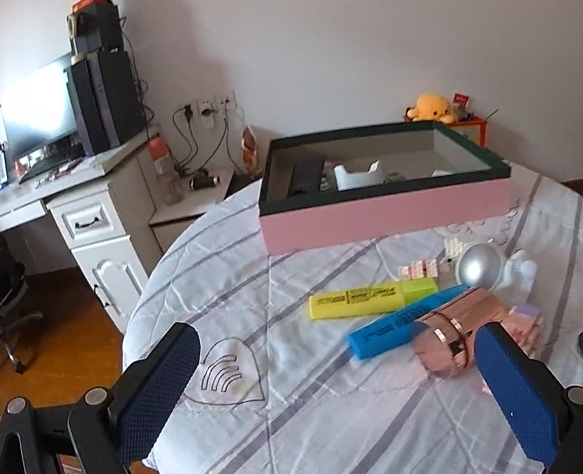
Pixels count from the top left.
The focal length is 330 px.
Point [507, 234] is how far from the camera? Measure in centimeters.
approx. 29.1 centimeters
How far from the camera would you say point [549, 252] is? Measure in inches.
approx. 9.8 inches
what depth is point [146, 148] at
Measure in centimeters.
approx. 117.8 centimeters
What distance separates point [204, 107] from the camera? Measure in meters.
approx. 1.327 meters
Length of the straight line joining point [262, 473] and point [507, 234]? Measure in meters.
approx. 0.311 meters
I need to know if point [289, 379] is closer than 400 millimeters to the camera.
yes
